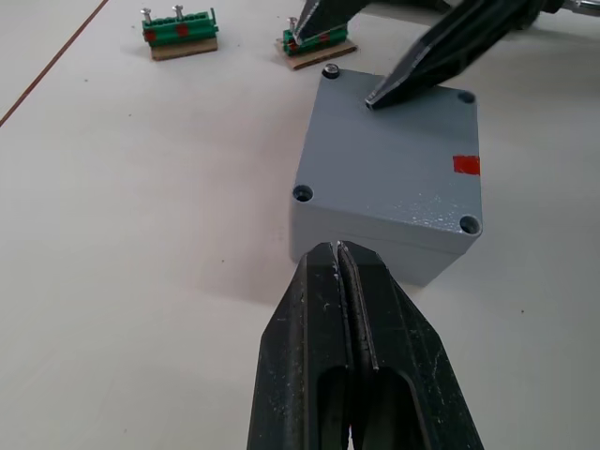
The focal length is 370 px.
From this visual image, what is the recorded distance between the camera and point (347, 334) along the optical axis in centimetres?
6.5

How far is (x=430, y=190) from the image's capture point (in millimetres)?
140

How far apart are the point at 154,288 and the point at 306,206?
91 mm

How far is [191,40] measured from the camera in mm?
250

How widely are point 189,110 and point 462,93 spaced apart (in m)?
0.16

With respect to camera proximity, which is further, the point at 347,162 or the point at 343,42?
the point at 343,42

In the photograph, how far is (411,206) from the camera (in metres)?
0.14

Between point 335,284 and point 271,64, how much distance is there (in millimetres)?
223

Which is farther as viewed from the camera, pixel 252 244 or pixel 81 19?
pixel 81 19

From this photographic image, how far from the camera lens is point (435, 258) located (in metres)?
0.15

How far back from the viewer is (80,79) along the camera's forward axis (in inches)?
9.42

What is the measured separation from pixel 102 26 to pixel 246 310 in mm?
234

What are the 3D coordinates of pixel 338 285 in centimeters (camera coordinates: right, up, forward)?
(0.7, -1.2, 7.3)

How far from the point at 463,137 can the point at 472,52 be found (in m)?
0.04

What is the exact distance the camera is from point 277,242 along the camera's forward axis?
0.19 meters

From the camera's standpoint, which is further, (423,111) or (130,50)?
(130,50)

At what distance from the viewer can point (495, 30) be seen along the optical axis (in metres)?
0.15

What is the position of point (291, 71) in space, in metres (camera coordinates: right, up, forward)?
(-0.007, 0.105, 0.254)

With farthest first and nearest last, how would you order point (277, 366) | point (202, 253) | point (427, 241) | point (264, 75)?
point (264, 75), point (202, 253), point (427, 241), point (277, 366)

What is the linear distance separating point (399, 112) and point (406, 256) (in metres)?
0.06

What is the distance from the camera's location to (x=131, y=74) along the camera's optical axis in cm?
24.4

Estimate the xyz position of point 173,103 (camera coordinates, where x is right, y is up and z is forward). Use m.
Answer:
(-0.081, 0.077, 0.235)

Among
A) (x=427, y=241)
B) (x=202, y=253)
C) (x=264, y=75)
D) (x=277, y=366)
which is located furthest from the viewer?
(x=264, y=75)
